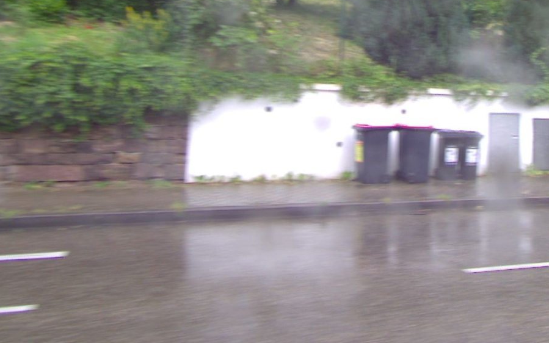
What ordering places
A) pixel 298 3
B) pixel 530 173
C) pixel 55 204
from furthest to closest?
pixel 298 3
pixel 530 173
pixel 55 204

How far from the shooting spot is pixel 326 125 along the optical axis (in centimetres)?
1113

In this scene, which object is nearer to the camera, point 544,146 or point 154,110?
point 154,110

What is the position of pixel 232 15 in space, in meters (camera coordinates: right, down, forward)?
(-0.74, -2.74, 10.98)

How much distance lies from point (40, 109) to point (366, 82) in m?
5.49

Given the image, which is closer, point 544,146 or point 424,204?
point 424,204

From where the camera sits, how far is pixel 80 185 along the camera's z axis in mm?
10052

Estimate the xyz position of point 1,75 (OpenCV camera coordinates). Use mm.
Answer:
(-4001, -1410, 9545)

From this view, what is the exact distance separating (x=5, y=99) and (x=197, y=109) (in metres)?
2.83

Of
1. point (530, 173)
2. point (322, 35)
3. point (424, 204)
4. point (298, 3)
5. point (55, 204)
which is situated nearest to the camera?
point (55, 204)

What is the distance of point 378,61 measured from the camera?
11.8 metres

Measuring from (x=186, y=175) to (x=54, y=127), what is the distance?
7.06 ft

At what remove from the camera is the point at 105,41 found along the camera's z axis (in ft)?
38.4

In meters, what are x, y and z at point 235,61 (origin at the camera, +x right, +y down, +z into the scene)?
(-0.67, -1.87, 10.68)

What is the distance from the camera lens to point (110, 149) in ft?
33.9

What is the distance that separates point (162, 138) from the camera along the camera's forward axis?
1045 centimetres

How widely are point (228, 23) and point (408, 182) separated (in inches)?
170

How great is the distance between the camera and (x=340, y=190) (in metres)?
11.3

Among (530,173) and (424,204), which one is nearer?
(424,204)

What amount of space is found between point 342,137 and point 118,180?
12.9 ft

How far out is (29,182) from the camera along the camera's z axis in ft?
32.7

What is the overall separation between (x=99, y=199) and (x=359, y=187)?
411cm

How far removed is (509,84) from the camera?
1198cm
